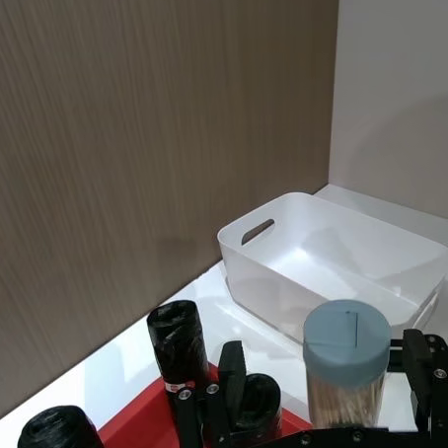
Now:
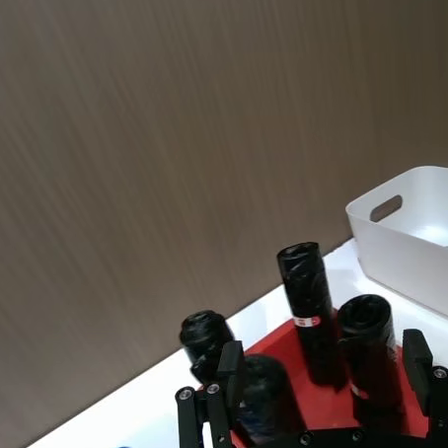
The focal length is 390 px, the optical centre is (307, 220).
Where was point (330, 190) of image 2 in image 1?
[198, 214]
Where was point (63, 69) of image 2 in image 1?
out of view
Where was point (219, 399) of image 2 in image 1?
on the gripper
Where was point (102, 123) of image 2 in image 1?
out of view
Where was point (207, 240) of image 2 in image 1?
[48, 281]
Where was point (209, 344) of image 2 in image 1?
out of view
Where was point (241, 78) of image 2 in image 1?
[99, 91]
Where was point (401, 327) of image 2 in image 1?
[272, 365]
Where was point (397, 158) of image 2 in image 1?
[267, 177]
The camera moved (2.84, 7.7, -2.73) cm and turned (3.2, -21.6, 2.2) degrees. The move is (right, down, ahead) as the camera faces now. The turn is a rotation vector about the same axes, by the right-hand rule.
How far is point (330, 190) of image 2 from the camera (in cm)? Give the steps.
Same point in image 1: (198, 214)
Lens distortion: small
Corrected for the turn = (198, 214) rotated by (-3.2, 21.6, -2.2) degrees = (348, 237)
Shift in y = 237 - 190 = 47 px
Pixels from centre = 237 - 220 = 17 px
Depth = (focal length · move down - pixels from centre · move ahead) / shift = (390 · 7.7 - 17 · (-2.73)) / 47 = (3003 - (-46.41)) / 47 = 3049.41 / 47 = 64.9 cm
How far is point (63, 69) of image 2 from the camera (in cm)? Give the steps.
Same point in image 1: out of view, so can't triangulate
Depth by eye ≈ 39.2 cm
